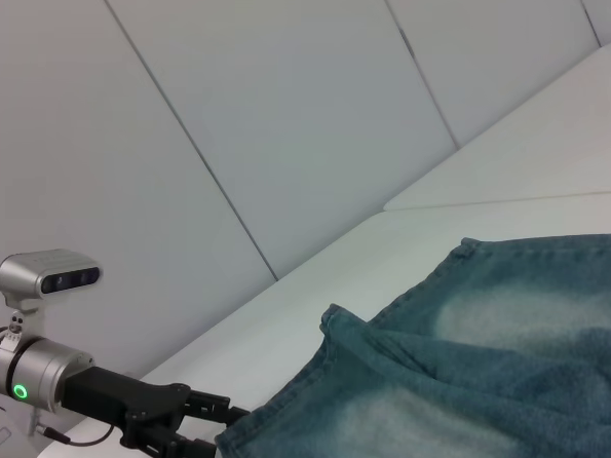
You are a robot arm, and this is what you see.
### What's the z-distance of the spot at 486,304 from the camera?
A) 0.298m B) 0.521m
B)

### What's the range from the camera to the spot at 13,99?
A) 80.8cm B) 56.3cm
A)

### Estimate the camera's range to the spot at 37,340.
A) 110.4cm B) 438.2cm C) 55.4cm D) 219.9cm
C)

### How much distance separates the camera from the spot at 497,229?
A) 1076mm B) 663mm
B)

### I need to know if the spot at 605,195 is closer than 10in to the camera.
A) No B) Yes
A)

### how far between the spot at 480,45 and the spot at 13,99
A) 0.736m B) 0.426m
A)

